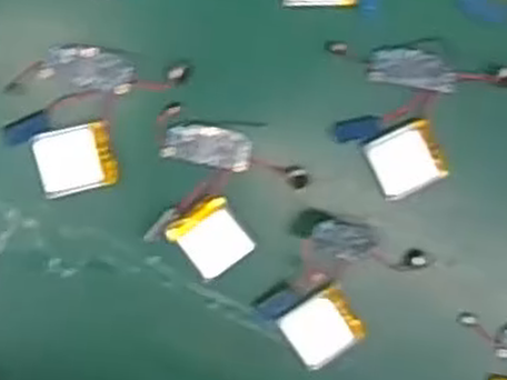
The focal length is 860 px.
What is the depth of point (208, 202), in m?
0.293
